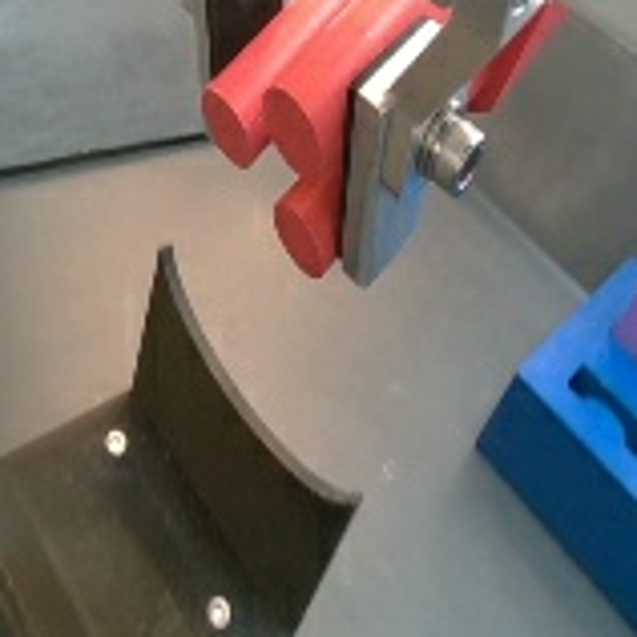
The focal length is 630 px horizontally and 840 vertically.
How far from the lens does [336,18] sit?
0.412 ft

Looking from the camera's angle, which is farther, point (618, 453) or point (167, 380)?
point (618, 453)

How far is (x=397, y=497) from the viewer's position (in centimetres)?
34.9

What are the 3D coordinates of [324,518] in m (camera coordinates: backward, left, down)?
(-0.241, -0.002, 0.057)

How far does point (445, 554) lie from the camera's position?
13.32 inches

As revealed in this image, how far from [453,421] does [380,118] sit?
0.313 metres

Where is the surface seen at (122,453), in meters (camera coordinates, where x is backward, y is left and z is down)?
(-0.287, 0.091, 0.047)

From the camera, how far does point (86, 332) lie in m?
0.330

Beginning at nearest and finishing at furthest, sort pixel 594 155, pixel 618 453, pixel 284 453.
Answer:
pixel 284 453 < pixel 618 453 < pixel 594 155

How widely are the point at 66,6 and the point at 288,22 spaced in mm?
333

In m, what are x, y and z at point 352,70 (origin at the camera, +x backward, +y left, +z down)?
(-0.120, -0.006, -0.036)

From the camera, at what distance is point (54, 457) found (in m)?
0.273

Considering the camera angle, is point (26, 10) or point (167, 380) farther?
point (26, 10)

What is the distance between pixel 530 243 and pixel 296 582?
41.8 cm

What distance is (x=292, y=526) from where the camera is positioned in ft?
0.832

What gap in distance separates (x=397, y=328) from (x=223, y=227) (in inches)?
5.16

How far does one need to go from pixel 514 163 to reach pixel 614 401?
0.840ft

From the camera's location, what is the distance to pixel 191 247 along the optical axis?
0.407m

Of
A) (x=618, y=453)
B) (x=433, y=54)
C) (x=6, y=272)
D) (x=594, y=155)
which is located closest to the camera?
(x=433, y=54)

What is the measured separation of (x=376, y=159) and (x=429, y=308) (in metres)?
0.363

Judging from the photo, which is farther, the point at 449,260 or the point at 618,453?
the point at 449,260

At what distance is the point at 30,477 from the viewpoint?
0.863 feet

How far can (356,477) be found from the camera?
34.6cm
